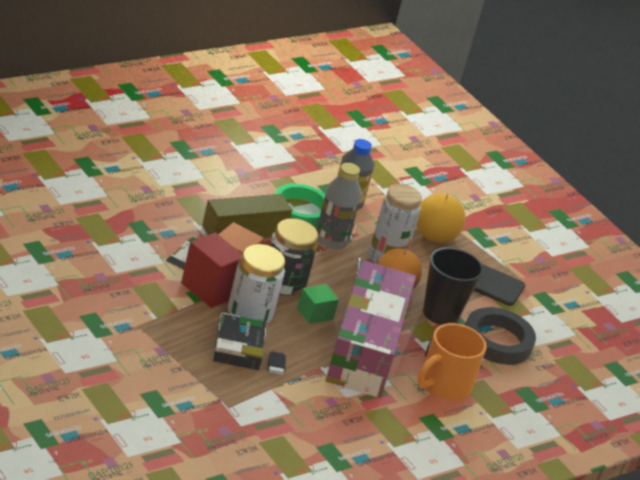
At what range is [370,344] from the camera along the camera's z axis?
286.7 cm

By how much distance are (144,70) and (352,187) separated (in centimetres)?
56.4

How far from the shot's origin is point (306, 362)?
293.7 cm

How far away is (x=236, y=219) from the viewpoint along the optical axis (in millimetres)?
3121

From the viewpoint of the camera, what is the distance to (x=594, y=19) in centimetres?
587.9

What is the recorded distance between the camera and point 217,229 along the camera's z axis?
3117mm

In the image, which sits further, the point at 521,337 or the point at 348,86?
the point at 348,86

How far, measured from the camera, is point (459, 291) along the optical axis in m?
3.035

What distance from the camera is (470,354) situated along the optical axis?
2968 mm

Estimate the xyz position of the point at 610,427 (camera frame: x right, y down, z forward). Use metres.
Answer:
(0.434, 0.280, 2.968)

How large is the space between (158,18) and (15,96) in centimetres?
31.2

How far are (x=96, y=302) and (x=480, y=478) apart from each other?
0.625 metres

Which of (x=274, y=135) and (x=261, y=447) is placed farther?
(x=274, y=135)

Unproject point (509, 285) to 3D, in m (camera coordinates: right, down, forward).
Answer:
(0.305, 0.073, 3.197)

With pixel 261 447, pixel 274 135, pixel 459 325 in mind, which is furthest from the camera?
pixel 274 135

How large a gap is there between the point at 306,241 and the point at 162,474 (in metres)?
0.496

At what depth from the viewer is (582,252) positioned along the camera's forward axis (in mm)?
3337
